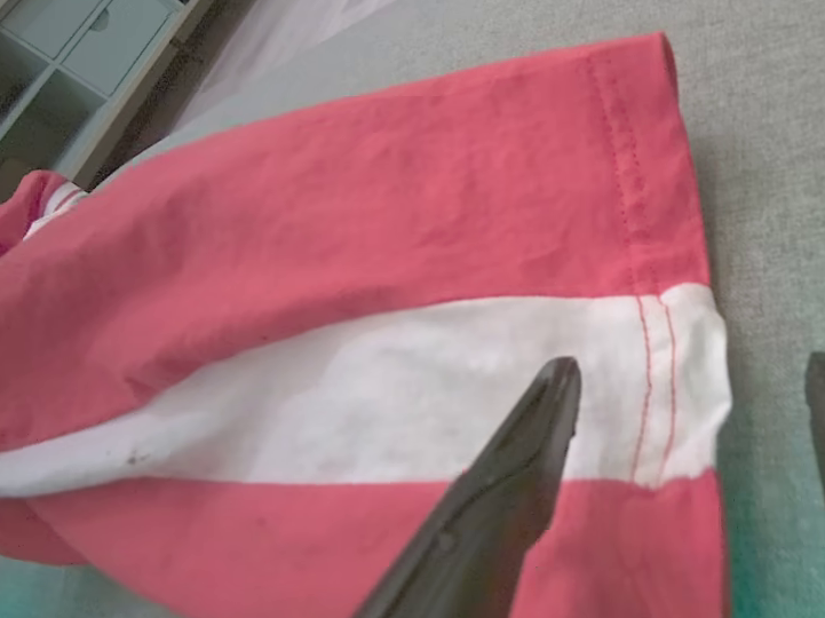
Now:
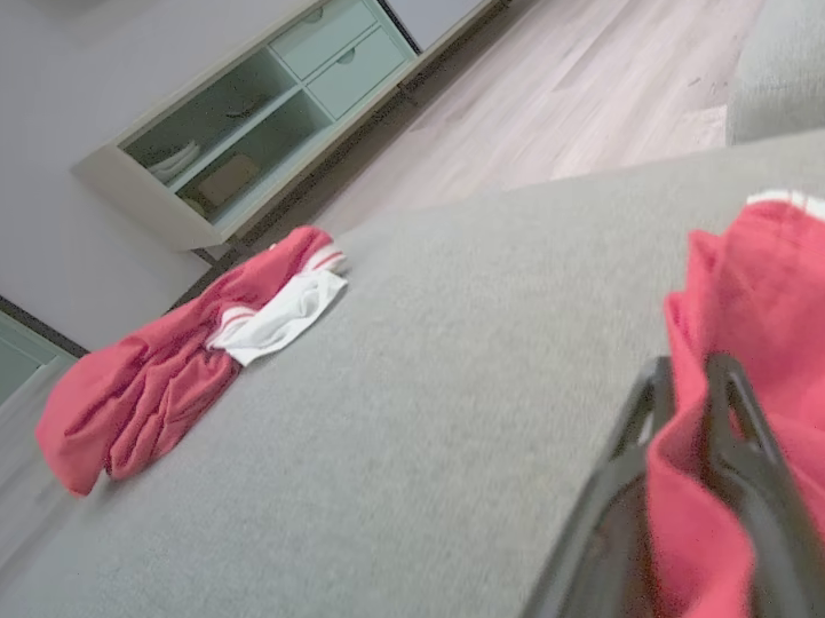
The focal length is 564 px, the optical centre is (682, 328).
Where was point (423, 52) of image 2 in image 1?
out of view
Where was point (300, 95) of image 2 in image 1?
[57, 76]
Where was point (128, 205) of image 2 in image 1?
out of view
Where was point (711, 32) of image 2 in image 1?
out of view
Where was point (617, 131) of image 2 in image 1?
hidden
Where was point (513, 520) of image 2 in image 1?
hidden
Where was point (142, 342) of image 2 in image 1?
out of view
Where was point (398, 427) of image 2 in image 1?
hidden
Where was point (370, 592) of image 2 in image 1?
hidden
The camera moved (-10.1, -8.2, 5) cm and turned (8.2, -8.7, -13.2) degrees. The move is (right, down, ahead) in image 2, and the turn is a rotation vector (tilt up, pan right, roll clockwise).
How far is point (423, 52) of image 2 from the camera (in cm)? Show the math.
In image 1: out of view, so can't triangulate
Depth: about 216.0 cm
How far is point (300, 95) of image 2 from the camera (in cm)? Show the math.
In image 1: (57, 76)
Lens distortion: too large to triangulate
Depth: about 183.8 cm
